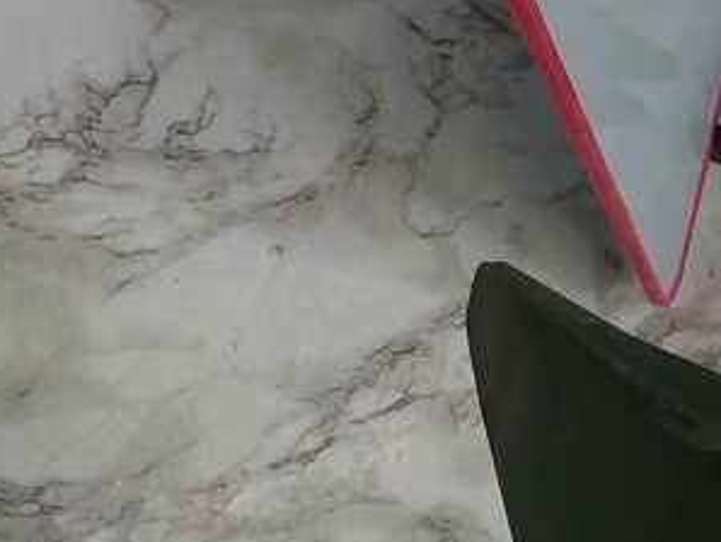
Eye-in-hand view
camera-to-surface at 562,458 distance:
11.4cm
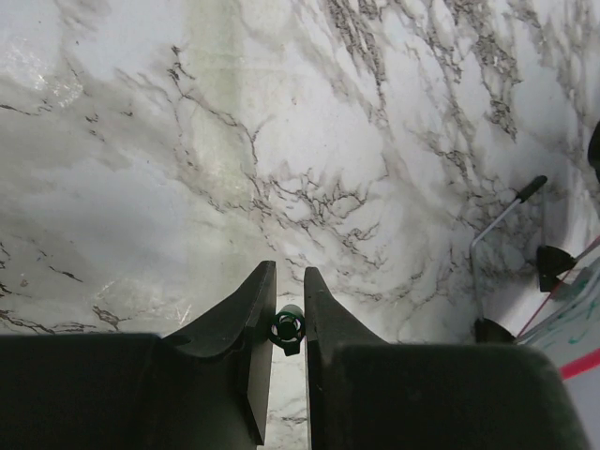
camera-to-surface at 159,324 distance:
18.2cm
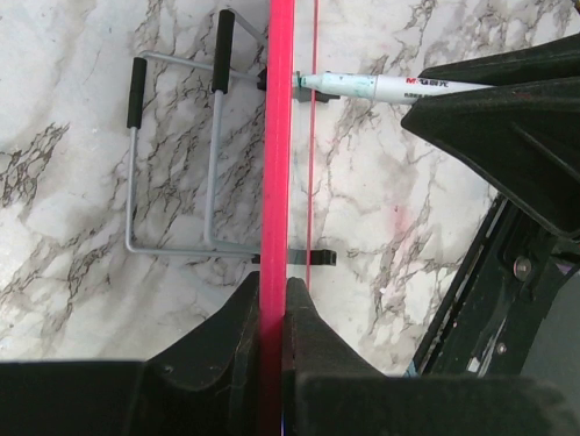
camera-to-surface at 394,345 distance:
45.0cm
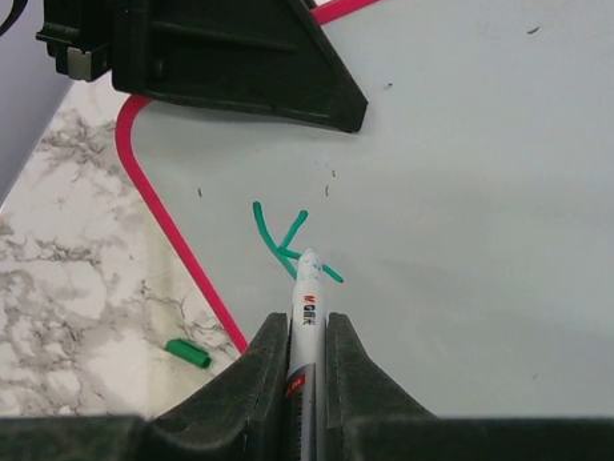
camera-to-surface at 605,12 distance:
17.7cm
